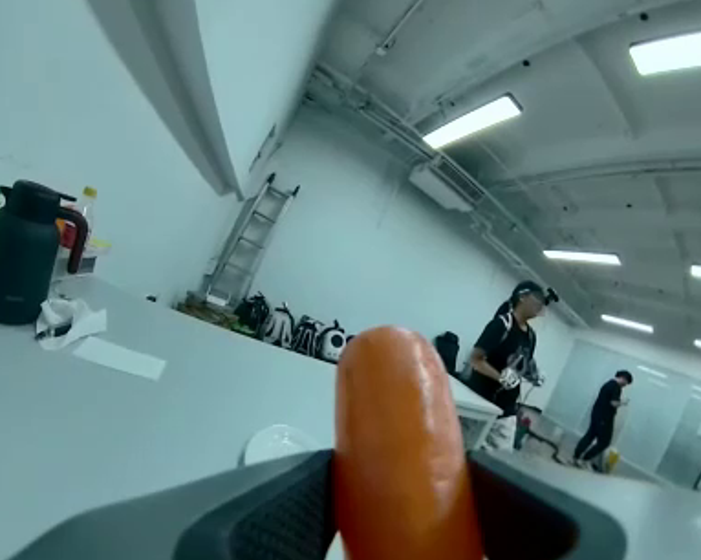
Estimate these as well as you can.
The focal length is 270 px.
distance from camera to the surface at (513,90) - 2.1 meters.
the surface at (515,129) vs the orange sausage nearer camera - The orange sausage.
